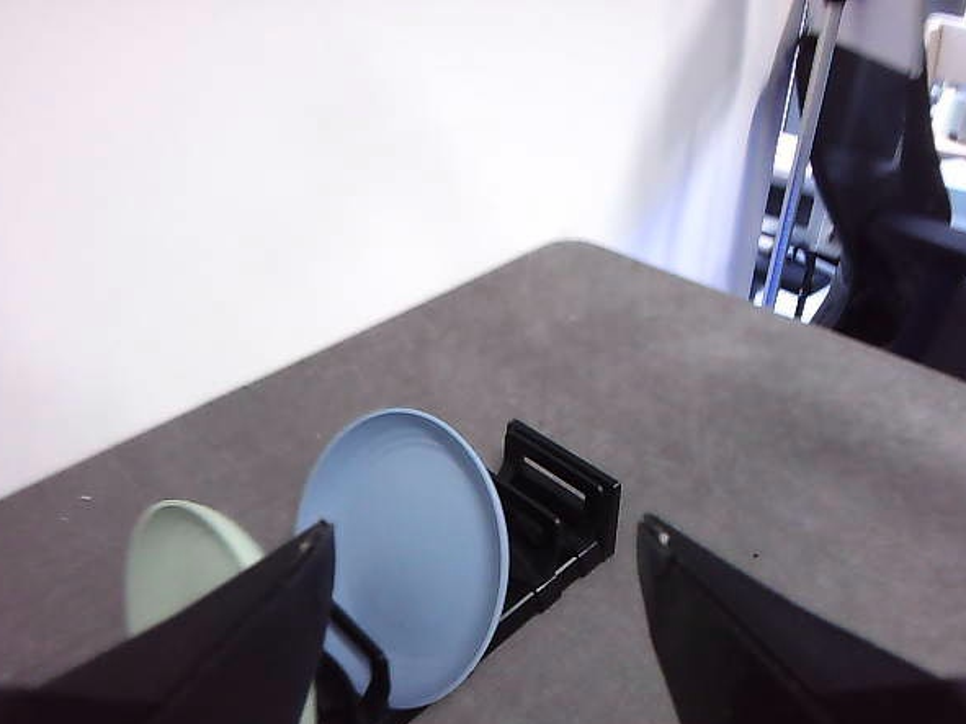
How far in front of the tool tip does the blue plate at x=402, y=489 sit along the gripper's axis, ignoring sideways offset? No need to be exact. 14 inches
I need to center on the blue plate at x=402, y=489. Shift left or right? left
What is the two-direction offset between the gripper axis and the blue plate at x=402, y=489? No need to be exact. left 2 inches and down 7 inches
